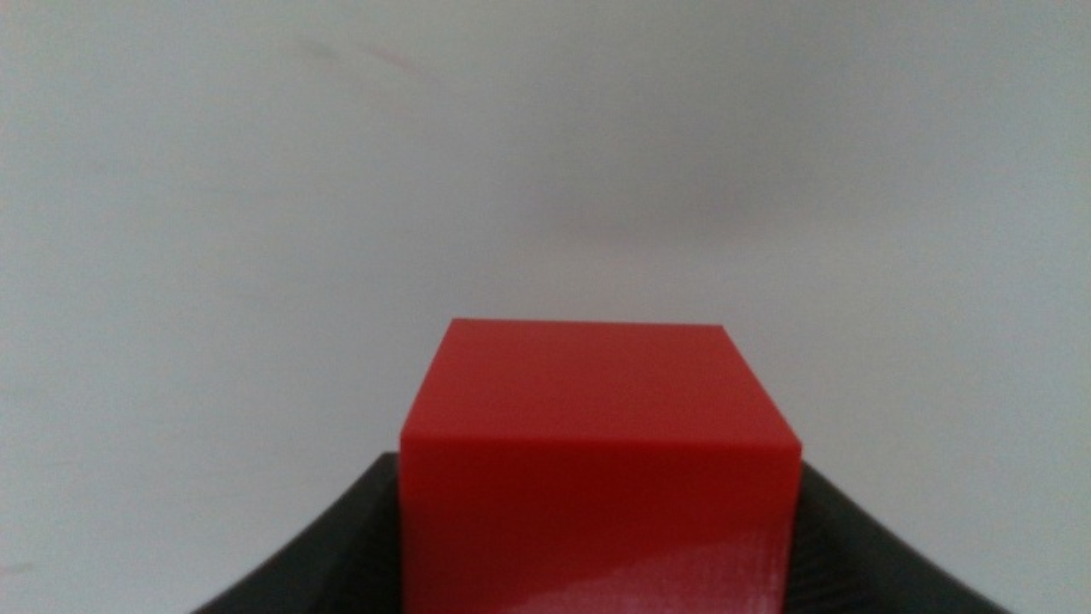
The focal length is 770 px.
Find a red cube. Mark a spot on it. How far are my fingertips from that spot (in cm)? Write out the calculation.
Where the fingertips would meet: pixel (581, 518), depth ≈ 11.9 cm
Red cube: pixel (600, 468), depth ≈ 9.7 cm
Ahead = object depth - fingertip depth = 9.7 - 11.9 = -2.2 cm
Right of the fingertips ≈ 0.1 cm
Down from the fingertips ≈ -1.2 cm
Distance = sqrt(ahead^2 + right^2 + down^2) = sqrt((-2.2)^2 + 0.1^2 + (-1.2)^2) = 2.5 cm
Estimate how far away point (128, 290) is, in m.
0.200
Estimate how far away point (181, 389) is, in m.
0.205
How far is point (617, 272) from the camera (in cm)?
19.3
